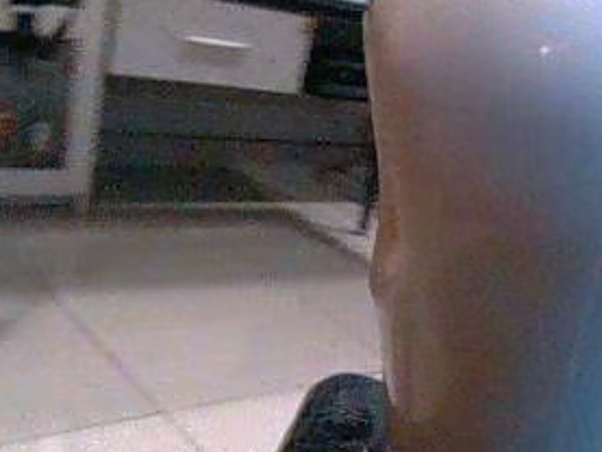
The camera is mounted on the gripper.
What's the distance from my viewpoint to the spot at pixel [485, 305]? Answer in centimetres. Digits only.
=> 5.6
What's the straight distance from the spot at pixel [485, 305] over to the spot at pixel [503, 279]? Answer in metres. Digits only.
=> 0.002
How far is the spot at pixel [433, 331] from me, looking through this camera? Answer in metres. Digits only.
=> 0.058
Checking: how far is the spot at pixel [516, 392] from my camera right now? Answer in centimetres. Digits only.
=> 5.6
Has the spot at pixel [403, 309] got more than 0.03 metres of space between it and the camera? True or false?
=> true
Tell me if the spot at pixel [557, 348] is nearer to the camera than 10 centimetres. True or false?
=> true
